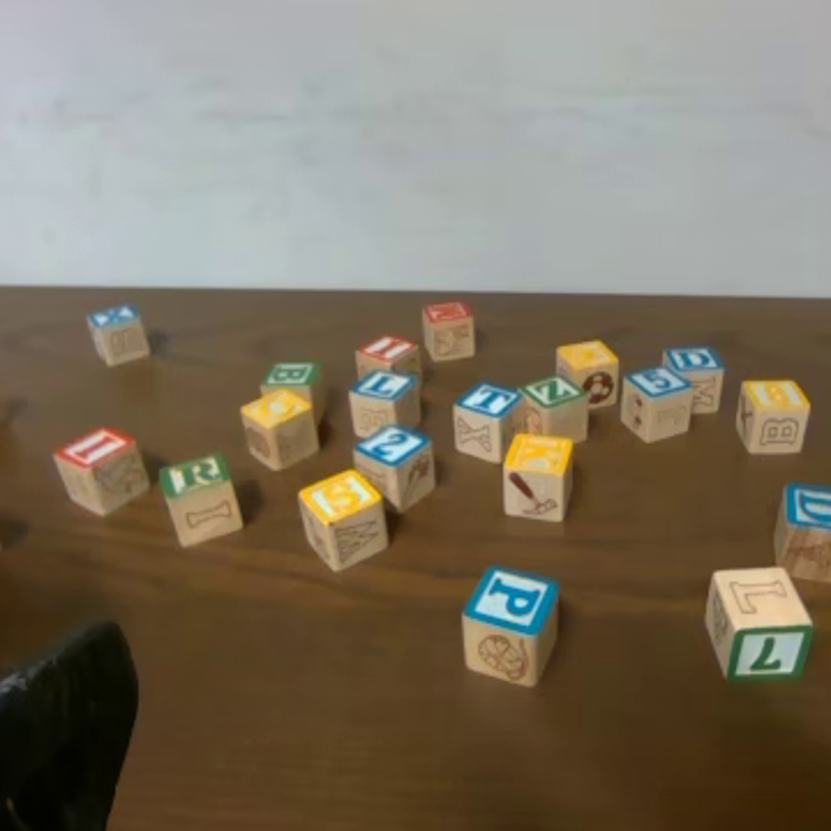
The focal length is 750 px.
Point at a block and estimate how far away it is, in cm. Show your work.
Location: (511, 615)
Opposite edges: (497, 676), (523, 573)
Size in the image = sqrt((523 - 497)**2 + (676 - 573)**2) = 106 px
Actual size ~ 4.1 cm
Depth = focal length * actual size / size in the image = 750 * 4.1 / 106 = 29.0 cm
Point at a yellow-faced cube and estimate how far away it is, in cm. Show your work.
Location: (340, 504)
Opposite edges: (328, 478), (361, 559)
Size in the image = sqrt((361 - 328)**2 + (559 - 478)**2) = 87 px
Actual size ~ 4.1 cm
Depth = focal length * actual size / size in the image = 750 * 4.1 / 87 = 35.3 cm
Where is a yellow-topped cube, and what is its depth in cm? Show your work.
Location: (772, 400)
Opposite edges: (773, 382), (773, 453)
Size in the image = 453 - 382 = 71 px
Actual size ~ 4.0 cm
Depth = focal length * actual size / size in the image = 750 * 4.0 / 71 = 42.3 cm
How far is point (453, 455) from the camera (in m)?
0.43
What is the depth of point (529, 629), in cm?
27.9
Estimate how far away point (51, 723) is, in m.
0.08
